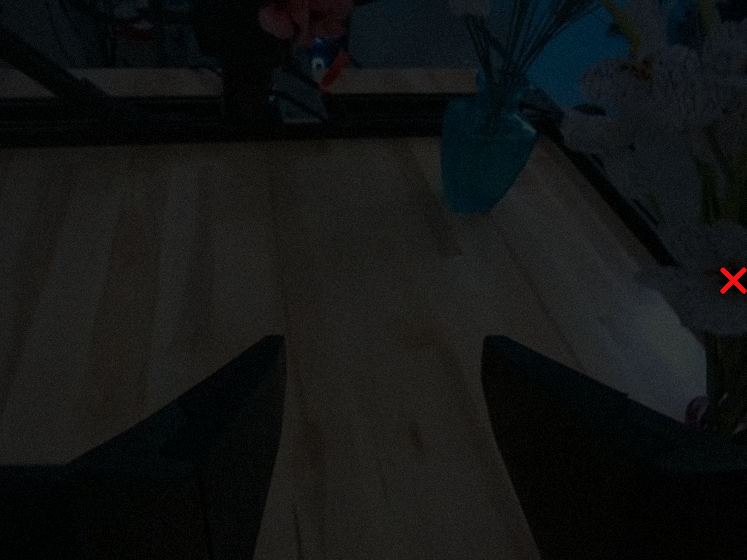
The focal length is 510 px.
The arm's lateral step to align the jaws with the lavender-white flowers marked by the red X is 3.0 inches to the right.
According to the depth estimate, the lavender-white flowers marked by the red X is 4.4 inches from the camera.
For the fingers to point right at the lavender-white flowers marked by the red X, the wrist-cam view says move up.
